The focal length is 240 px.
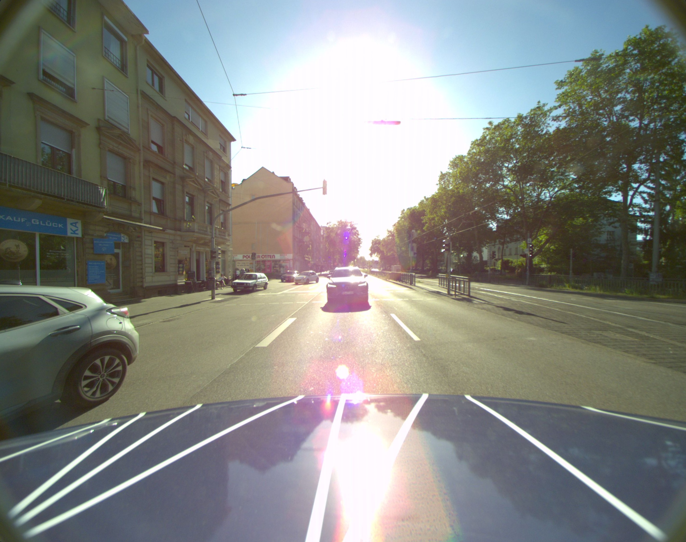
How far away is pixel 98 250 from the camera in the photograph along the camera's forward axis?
417 inches

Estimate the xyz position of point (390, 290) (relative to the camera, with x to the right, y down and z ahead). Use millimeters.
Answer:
(3290, 1207, 17182)

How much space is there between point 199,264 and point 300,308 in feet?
40.6

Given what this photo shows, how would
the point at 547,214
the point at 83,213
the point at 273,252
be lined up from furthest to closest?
the point at 273,252 → the point at 547,214 → the point at 83,213

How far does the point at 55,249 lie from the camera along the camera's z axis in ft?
41.8

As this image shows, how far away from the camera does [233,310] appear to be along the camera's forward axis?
426 inches

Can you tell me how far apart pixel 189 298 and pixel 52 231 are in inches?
257

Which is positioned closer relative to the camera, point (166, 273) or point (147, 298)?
point (147, 298)

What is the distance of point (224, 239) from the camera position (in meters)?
19.5

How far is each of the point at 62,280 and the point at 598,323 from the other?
61.4 feet

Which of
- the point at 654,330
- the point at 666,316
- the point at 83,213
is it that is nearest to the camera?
the point at 654,330

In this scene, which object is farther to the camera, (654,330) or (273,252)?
(273,252)

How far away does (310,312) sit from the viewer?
970cm

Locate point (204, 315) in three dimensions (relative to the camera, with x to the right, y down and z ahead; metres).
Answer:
(-5.68, 1.70, 9.80)

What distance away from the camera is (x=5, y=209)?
7901mm

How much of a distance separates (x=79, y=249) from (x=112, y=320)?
10.7 metres

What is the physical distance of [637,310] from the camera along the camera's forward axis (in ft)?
28.2

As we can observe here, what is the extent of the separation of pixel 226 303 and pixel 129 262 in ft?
17.5

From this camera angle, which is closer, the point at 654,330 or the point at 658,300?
the point at 654,330

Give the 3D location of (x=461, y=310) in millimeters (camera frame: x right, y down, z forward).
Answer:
(4414, 1376, 9086)

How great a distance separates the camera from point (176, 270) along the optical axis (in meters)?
15.6

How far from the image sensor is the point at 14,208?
26.6 ft

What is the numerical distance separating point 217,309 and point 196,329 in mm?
4278
